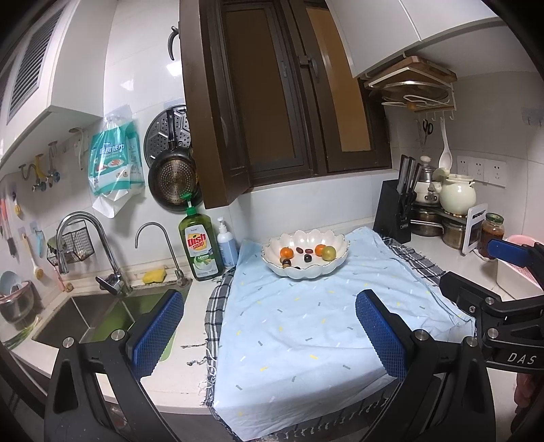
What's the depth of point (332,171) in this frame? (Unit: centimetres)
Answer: 81.3cm.
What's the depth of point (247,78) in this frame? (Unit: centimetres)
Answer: 71.9cm.
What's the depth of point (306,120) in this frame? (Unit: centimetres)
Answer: 76.9cm.
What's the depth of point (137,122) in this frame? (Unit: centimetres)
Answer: 58.3cm.
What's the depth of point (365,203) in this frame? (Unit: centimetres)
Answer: 80.9cm.
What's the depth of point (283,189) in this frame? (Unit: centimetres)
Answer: 74.5cm.
